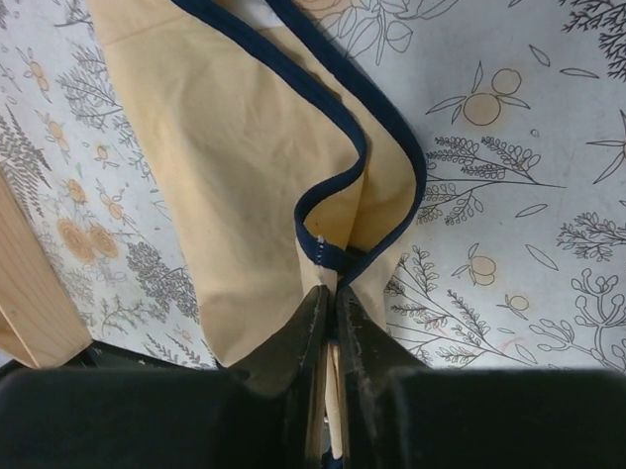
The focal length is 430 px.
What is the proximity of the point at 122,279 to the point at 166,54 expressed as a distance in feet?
0.660

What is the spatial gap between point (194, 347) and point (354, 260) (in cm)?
20.8

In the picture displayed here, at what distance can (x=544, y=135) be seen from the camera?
12.9 cm

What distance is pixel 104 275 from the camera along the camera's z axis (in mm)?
344

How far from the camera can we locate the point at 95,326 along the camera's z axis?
0.408 metres

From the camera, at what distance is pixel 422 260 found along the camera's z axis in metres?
0.176

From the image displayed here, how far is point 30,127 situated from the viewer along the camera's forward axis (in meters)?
0.292

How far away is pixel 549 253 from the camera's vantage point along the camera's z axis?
14.6 centimetres

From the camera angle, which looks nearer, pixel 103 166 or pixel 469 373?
pixel 469 373

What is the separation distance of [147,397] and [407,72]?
136mm

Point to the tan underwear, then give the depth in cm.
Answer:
(238,144), 18.9 cm

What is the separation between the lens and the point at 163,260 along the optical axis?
11.26 inches

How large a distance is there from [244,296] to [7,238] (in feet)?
0.809

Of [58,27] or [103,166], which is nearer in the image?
[58,27]

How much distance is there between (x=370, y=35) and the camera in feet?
0.470

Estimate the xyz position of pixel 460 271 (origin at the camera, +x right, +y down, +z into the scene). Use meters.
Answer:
(0.059, 0.015, 0.169)

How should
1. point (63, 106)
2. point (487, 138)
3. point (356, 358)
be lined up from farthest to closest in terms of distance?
point (63, 106)
point (487, 138)
point (356, 358)

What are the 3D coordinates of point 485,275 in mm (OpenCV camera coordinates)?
(68, 16, 164)
